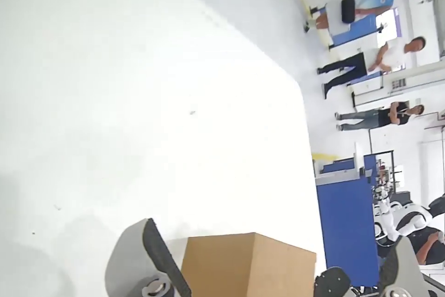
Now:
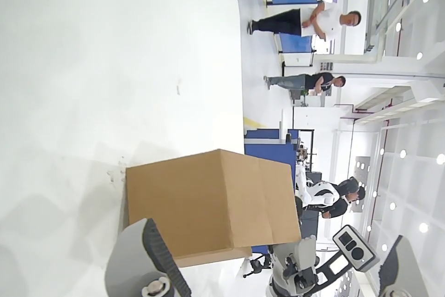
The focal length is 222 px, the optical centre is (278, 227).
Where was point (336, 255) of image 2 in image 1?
hidden
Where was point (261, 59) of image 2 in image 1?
[330, 97]
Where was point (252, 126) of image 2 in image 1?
[328, 160]
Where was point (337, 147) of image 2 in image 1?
[426, 160]
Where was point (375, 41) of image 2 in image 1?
out of view
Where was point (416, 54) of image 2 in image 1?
out of view
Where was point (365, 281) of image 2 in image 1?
out of view
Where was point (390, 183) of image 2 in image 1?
out of view
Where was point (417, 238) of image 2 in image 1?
out of view
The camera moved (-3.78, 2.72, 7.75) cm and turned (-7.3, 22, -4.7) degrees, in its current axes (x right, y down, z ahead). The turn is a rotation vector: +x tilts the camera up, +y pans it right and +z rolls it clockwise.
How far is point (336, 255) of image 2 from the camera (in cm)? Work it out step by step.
In image 1: hidden, so can't triangulate
Depth ≈ 34.0 cm
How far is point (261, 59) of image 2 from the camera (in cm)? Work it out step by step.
In image 1: (330, 97)
Lens distortion: too large to triangulate
Depth ≈ 378.4 cm
